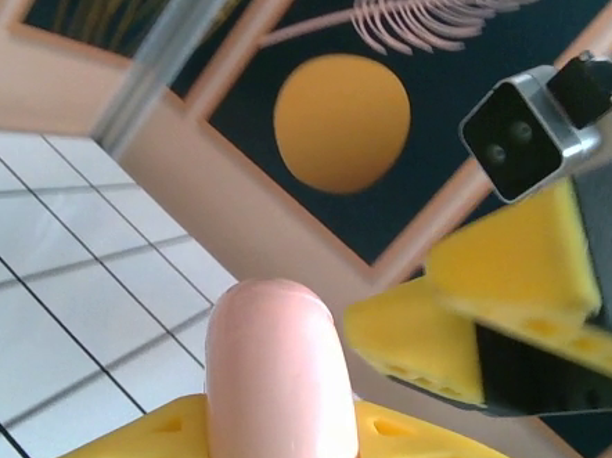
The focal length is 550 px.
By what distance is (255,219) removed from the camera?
0.756 metres

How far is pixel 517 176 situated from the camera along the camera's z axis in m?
0.229

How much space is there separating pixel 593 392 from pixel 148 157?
70.3 centimetres

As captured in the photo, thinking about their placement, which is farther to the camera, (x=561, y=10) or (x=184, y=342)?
(x=561, y=10)

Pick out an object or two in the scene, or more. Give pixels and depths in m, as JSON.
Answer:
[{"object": "case", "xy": [280, 400], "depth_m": 0.069}]

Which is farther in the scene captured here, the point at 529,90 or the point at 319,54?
the point at 319,54

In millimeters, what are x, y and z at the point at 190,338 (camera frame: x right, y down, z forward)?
(-111, 105, 518)

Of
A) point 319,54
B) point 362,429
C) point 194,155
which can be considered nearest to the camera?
point 362,429

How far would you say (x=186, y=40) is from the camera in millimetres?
746

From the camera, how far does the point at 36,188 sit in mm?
539

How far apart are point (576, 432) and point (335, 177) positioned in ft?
1.398

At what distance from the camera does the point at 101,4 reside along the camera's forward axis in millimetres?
619

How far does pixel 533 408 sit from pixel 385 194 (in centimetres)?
50.4

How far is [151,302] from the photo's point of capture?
523mm

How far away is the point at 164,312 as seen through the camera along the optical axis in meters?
0.525

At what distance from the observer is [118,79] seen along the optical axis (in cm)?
74.3

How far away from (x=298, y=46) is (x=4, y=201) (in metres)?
0.413

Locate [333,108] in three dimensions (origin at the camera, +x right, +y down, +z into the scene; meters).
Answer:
(0.034, -0.156, 0.715)
